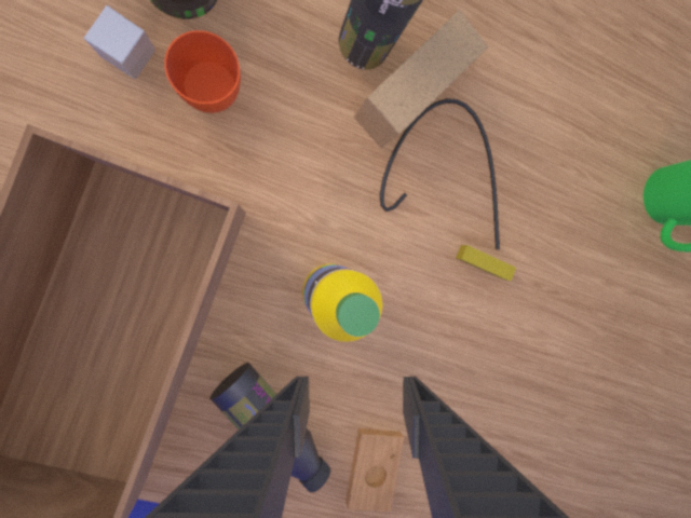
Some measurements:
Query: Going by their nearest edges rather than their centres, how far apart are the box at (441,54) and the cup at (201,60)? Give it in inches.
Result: 4.4
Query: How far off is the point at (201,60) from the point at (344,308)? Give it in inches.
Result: 10.7
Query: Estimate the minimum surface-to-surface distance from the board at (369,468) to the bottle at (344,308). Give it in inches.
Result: 4.8
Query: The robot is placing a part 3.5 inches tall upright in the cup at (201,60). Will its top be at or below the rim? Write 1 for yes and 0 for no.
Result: 0
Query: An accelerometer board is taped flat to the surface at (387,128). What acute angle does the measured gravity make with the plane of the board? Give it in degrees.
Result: 1
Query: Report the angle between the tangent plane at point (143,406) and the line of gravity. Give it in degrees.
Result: 90
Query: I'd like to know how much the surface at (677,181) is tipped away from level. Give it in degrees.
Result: 87
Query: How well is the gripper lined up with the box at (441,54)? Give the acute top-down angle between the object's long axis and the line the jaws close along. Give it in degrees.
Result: 44
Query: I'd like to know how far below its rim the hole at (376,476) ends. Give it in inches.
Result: 0.3
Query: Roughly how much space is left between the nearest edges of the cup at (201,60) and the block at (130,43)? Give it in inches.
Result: 1.1
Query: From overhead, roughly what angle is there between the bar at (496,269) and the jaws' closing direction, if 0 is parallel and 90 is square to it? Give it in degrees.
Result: 23
